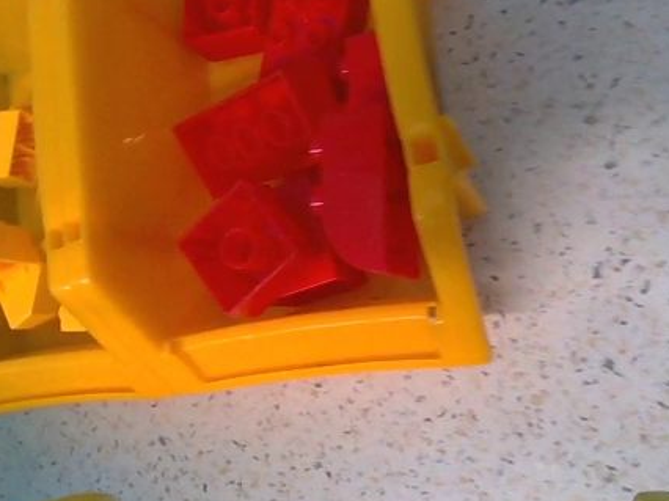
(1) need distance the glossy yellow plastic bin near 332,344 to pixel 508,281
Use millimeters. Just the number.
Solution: 69
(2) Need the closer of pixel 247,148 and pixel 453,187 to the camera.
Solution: pixel 453,187
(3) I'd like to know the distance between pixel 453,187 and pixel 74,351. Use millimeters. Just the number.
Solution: 161
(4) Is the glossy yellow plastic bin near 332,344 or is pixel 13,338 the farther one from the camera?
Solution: pixel 13,338
